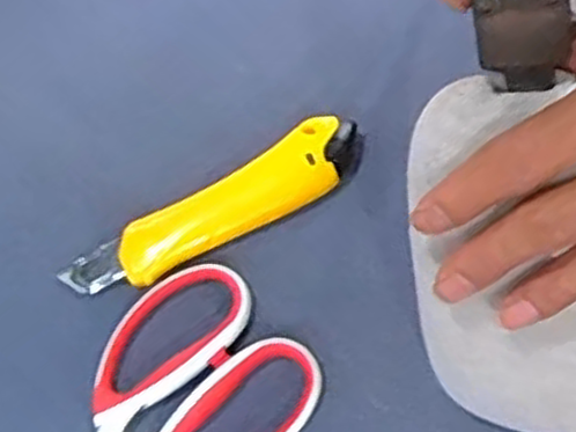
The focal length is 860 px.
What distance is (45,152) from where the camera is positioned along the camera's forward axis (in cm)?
49.5

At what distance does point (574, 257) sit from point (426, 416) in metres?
0.149

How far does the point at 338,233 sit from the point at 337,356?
0.214 ft

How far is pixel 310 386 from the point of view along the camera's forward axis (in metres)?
0.410

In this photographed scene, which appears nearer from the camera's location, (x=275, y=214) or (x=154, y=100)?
(x=275, y=214)

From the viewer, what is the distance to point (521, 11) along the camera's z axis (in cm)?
26.0

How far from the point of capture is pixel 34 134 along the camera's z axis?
1.635 feet

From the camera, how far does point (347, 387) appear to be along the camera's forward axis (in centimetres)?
41.3

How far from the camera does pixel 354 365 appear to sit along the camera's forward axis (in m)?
0.416

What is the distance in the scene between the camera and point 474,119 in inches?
11.10

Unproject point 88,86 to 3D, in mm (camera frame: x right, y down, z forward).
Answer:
(-113, -74, 511)

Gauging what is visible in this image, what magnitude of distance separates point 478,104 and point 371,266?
167 millimetres

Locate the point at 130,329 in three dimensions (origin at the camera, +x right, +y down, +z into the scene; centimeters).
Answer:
(-7.7, 5.6, 43.1)

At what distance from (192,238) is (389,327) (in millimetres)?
110

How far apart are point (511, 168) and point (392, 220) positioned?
6.99 inches

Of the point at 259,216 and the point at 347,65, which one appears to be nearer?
the point at 259,216

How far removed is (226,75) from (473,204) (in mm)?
260

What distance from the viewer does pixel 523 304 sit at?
12.03 inches

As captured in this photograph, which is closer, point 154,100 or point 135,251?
point 135,251

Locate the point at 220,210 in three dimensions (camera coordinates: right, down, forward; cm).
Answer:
(-3.4, -0.3, 44.9)

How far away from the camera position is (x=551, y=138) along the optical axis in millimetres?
259
